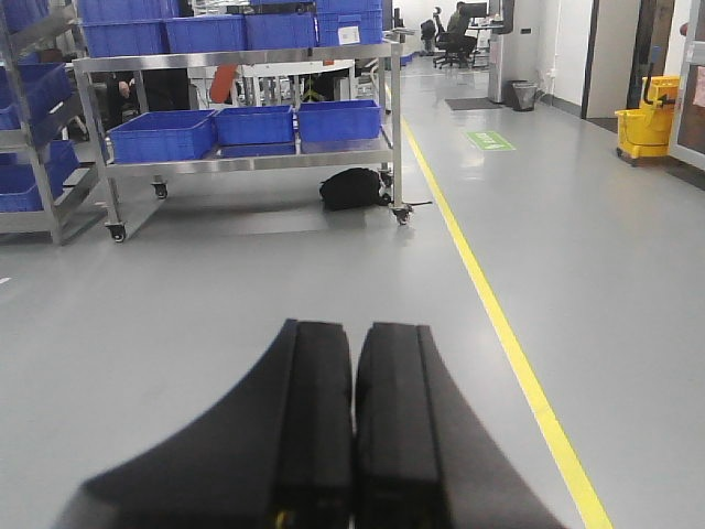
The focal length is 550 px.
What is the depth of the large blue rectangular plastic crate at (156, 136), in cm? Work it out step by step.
Physical size ≈ 50.1 cm
Edge pixels: (112, 139), (215, 133)
Size in pixels = √((215 − 112)² + (139 − 133)²) = 103 px
Depth = focal length × physical size ÷ size in pixels = 550 × 50.1 ÷ 103 = 267.5 cm
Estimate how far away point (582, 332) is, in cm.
177.8
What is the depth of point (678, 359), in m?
1.622
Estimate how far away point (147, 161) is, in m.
2.607
